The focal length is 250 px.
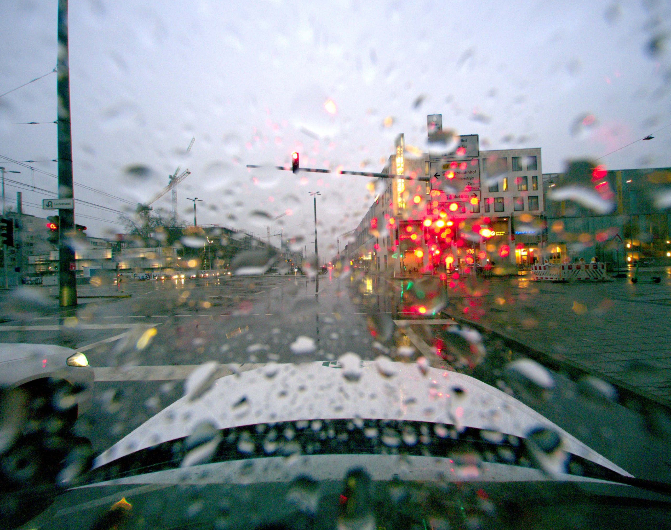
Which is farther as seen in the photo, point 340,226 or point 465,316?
point 340,226

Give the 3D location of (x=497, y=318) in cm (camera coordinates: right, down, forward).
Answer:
(418, 136, 644)

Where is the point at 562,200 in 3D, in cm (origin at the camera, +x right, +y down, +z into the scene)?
(4236, -1187, 4636)

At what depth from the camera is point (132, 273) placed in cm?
6751

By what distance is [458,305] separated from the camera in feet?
28.5

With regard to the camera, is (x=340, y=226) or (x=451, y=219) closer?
(x=451, y=219)

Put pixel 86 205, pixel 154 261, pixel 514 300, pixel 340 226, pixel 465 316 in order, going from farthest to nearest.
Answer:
pixel 154 261
pixel 340 226
pixel 86 205
pixel 514 300
pixel 465 316

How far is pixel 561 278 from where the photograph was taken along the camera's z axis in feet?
48.6

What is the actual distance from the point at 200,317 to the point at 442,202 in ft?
32.3

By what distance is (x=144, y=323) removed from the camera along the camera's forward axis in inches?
273

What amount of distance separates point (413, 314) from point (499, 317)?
2.16m

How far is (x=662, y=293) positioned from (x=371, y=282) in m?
48.5

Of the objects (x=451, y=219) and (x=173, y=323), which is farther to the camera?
(x=451, y=219)

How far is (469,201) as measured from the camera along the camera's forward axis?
10.3m

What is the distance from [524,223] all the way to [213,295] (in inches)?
2146

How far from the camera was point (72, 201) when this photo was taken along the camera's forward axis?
33.6 feet

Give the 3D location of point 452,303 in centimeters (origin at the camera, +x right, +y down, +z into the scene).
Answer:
(436, 140, 936)

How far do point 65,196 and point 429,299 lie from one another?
1520cm

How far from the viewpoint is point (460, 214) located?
145 feet

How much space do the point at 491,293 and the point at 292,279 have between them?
104 ft

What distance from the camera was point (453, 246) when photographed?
44.3 m

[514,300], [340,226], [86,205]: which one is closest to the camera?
[514,300]

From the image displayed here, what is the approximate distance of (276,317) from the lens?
7643 mm
